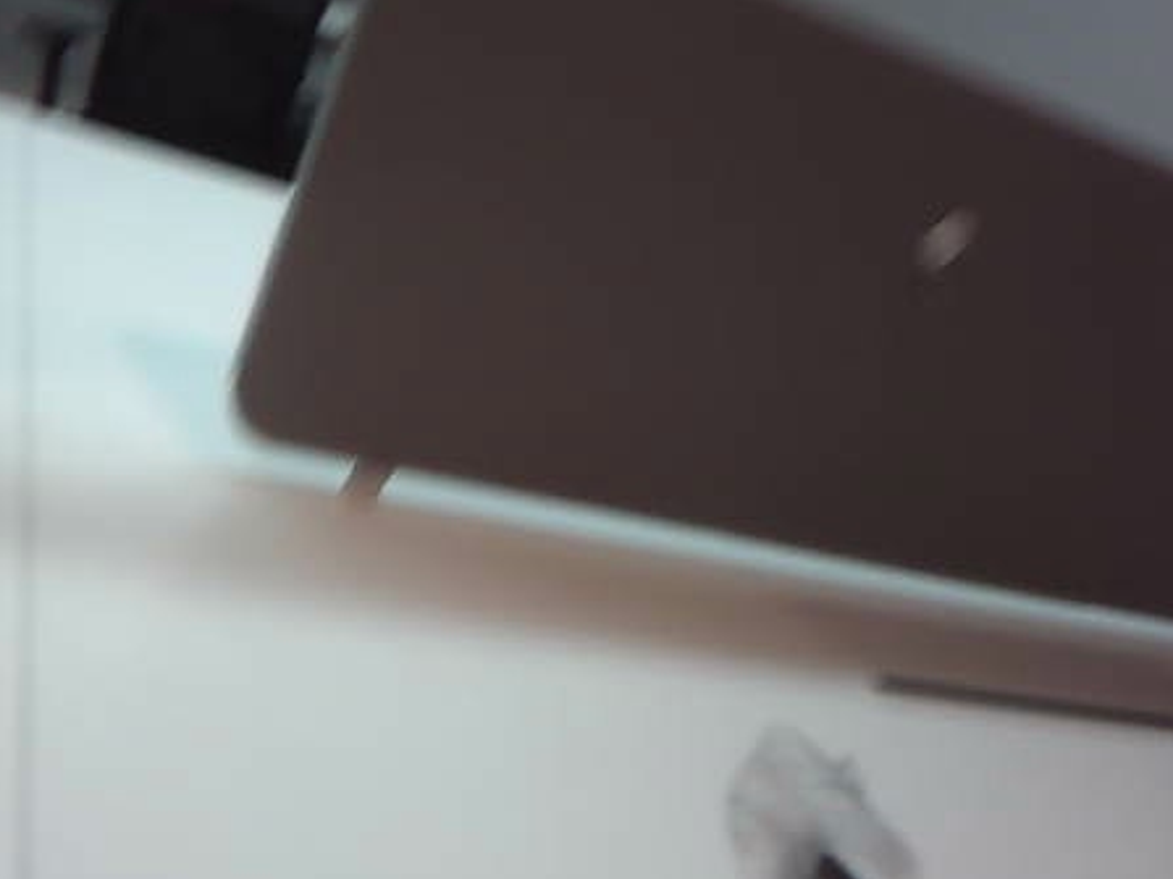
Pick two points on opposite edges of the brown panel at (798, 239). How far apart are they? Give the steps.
Physical size ≈ 33.6 cm
Endpoints: (729, 530), (849, 28)
Size in pixels = √((849 - 729)² + (530 - 28)²) = 516 px
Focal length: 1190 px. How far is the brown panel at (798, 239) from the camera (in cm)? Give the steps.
Depth = focal length × physical size / size in pixels = 1190 × 33.6 / 516 = 77.5 cm
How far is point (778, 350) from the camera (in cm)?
76.8
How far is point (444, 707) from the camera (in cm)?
56.2
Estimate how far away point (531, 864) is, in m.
0.483
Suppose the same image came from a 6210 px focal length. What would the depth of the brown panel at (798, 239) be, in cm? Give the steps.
Depth = focal length × physical size / size in pixels = 6210 × 33.6 / 516 = 404.4 cm
